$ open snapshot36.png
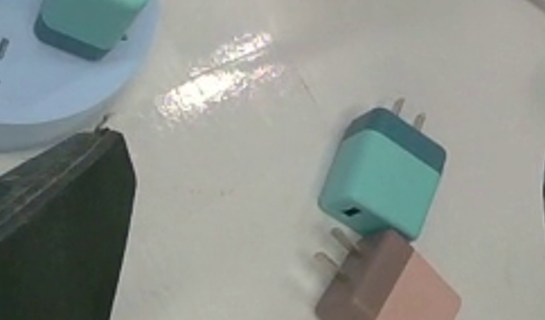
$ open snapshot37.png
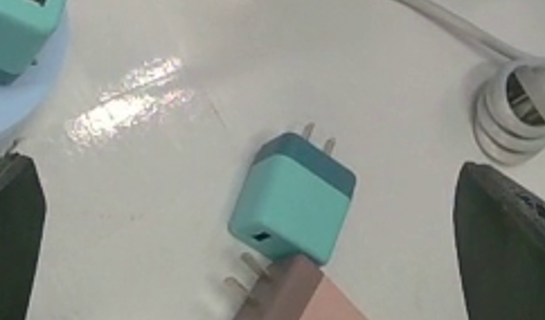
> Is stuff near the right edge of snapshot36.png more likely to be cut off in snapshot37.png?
no
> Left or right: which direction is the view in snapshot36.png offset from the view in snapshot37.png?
left
